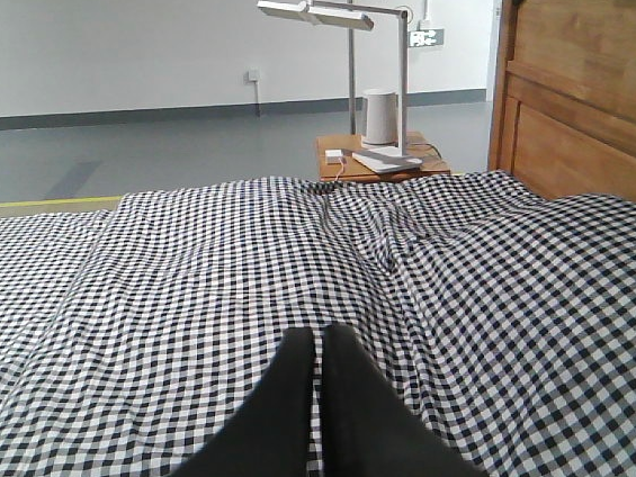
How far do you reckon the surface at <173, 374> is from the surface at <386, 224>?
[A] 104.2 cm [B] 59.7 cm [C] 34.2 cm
[B]
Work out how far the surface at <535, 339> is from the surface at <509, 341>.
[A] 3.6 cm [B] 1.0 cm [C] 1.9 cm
[A]
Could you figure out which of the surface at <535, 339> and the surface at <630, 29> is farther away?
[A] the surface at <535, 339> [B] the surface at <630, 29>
[B]
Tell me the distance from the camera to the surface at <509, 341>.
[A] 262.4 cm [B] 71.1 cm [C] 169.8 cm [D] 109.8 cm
[B]
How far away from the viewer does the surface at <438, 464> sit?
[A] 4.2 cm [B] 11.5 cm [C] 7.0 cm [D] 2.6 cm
[C]
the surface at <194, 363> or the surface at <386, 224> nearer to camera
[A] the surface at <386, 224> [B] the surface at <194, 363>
[B]
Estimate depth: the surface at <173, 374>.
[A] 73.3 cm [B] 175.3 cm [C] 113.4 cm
[A]
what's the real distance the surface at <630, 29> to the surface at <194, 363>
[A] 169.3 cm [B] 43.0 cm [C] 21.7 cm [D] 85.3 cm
[D]
